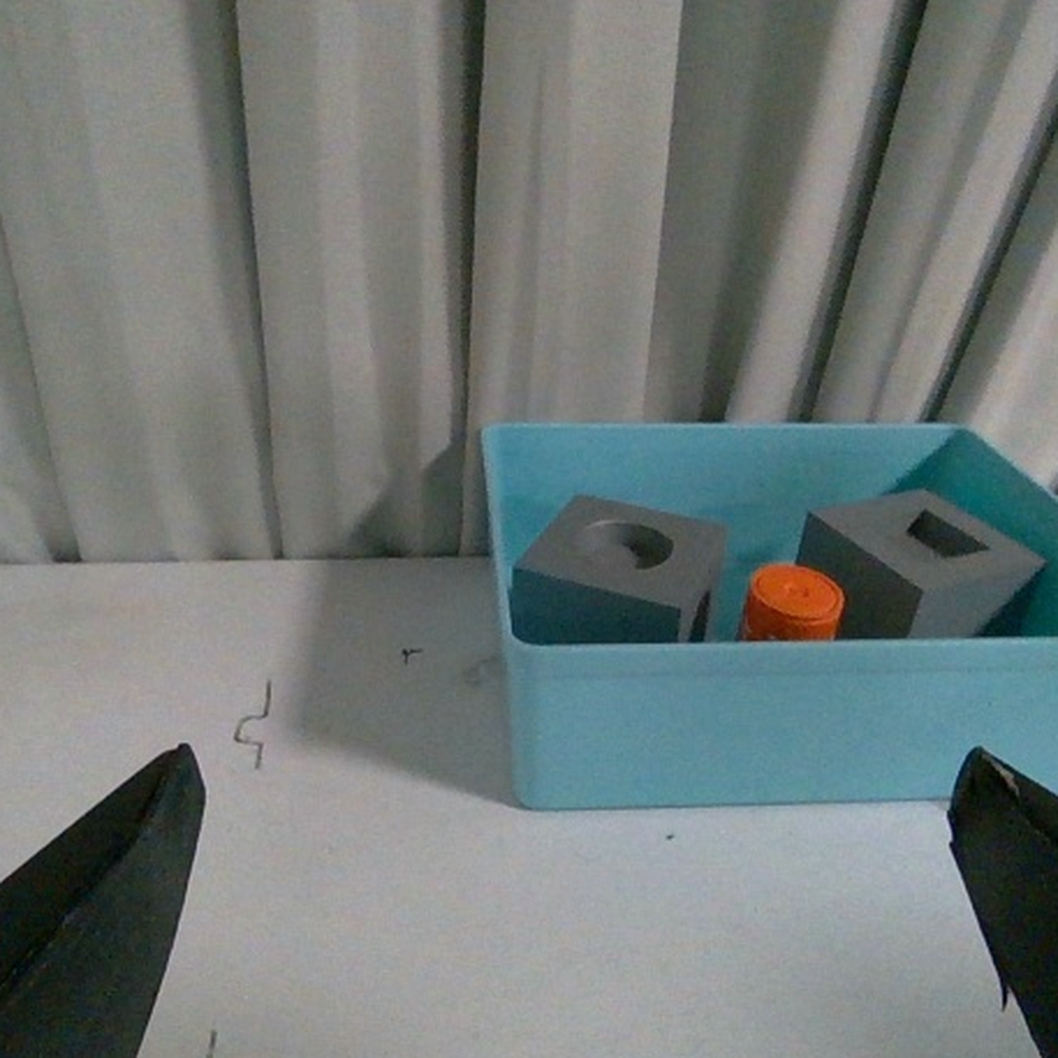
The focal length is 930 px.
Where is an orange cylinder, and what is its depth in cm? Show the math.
Location: (795, 603)
Edges: (746, 601), (843, 601)
Apparent span = 843 - 746 = 97 px
Physical span ~ 4.6 cm
Distance = focal length * physical span / apparent span = 930 * 4.6 / 97 = 44.1 cm
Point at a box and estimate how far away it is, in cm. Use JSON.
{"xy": [718, 723], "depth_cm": 40.4}
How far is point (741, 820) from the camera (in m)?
0.433
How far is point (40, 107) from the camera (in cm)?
45.8
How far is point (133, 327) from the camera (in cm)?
52.8
